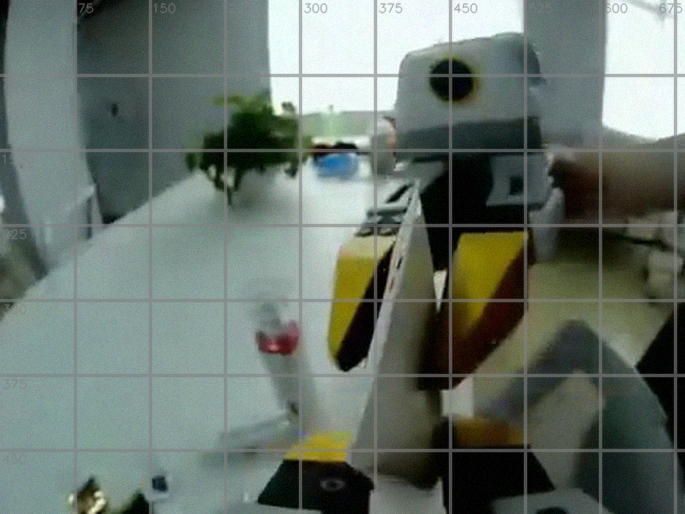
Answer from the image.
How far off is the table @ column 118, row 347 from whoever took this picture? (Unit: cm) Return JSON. {"result_cm": 47.3}
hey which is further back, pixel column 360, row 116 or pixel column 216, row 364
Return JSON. {"result": "pixel column 360, row 116"}
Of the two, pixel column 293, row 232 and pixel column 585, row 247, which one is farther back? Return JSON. {"result": "pixel column 585, row 247"}
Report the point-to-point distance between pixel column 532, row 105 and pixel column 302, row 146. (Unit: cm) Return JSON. {"result_cm": 90.0}
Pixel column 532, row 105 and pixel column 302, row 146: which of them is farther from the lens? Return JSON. {"result": "pixel column 302, row 146"}
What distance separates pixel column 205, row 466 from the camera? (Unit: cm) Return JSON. {"result_cm": 29.8}
